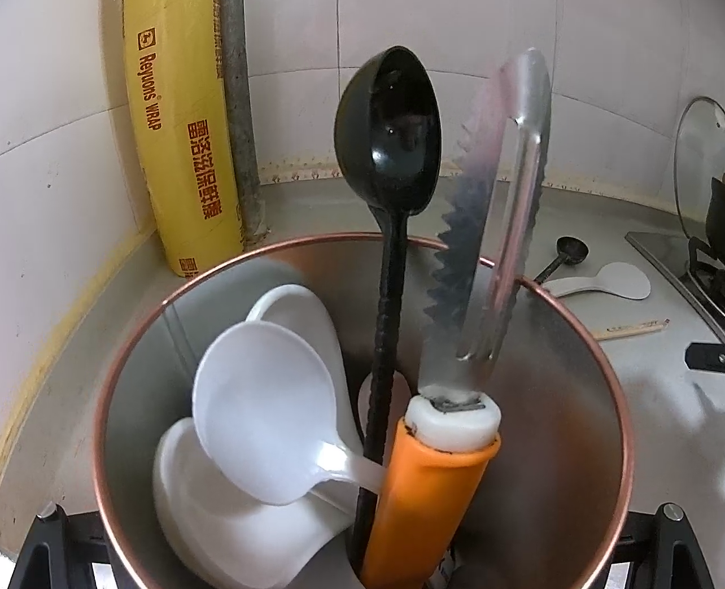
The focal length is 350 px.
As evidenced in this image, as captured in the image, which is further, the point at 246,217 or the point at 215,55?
the point at 246,217

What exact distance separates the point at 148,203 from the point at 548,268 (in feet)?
1.372

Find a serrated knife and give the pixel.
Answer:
(458, 284)

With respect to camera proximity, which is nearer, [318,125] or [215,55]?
[215,55]

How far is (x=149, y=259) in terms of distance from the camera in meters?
0.302

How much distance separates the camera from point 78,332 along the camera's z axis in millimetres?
190

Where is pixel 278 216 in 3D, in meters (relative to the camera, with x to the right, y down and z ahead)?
(-0.108, -0.103, 0.436)

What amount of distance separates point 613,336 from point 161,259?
0.451 m

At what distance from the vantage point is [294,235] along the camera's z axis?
15.48 inches

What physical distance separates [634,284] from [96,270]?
1.807 ft

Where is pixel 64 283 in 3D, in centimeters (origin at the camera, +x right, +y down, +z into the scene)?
(-21.9, -1.6, 18.7)

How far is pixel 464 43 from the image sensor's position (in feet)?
1.155

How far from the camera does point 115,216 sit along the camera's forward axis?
0.255 metres

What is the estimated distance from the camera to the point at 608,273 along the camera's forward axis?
34.0 centimetres

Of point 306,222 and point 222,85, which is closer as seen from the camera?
point 222,85

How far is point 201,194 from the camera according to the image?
28.2 cm

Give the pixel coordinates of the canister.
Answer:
(602, 397)

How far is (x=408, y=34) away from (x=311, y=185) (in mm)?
243

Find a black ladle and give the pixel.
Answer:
(388, 132)

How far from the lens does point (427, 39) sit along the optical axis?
13.77 inches
